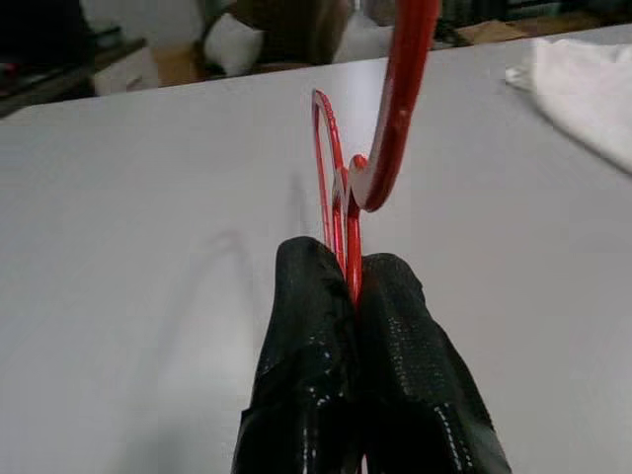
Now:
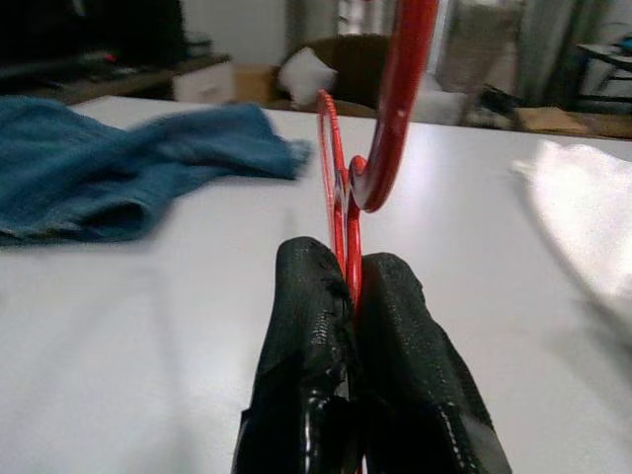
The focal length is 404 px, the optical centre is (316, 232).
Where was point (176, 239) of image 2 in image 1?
[154, 242]
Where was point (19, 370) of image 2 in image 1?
out of view
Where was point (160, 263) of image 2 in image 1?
[145, 274]
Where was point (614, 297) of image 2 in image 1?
out of view
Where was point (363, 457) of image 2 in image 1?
on the gripper
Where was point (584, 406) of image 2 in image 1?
out of view
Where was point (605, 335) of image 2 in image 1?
out of view
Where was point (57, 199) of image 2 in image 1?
out of view
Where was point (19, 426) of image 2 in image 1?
out of view
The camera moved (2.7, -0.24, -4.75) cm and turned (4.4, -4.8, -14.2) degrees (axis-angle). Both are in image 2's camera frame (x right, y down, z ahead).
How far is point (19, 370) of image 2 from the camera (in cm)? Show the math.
Same point in image 1: out of view, so can't triangulate
Depth: about 21.3 cm
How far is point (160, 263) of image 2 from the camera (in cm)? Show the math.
Same point in image 1: (145, 274)
Lens distortion: small
Without the rotation = (145, 274) rotated by (-4.4, 4.8, 14.2) degrees = (174, 265)
Shift in x = 174 - 160 = 14 px
Pixels from centre = 174 - 316 = -142 px
Depth = (focal length * move right - pixels from centre * move ahead) / shift = (404 * 2.7 - (-142) * (-4.75)) / 14 = (1090.8 - 674.5) / 14 = 416.3 / 14 = 29.7 cm
